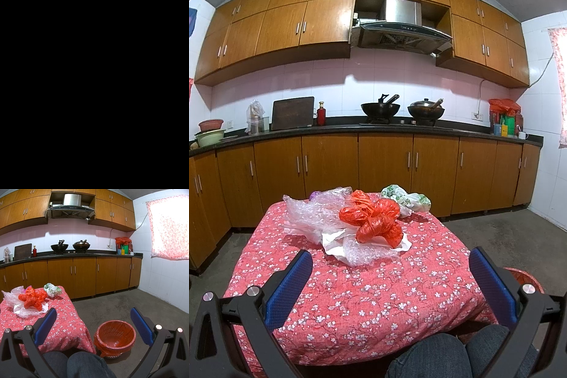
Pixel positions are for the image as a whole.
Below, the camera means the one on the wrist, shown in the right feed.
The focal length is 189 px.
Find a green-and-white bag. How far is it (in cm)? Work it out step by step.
Pixel: (407, 199)
Endpoints: (380, 194), (428, 211)
Apparent size = √((428 - 380)² + (211 - 194)²) = 51 px
Actual size ≈ 15.4 cm
Distance from the camera = focal length × actual size / apparent size = 189 × 15.4 / 51 = 57.1 cm
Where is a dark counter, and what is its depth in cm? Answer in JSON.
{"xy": [392, 129], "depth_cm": 121.9}
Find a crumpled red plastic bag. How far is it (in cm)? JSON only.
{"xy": [373, 218], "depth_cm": 37.6}
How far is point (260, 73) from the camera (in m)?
1.258
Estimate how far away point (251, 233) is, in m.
1.255
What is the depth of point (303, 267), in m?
0.098
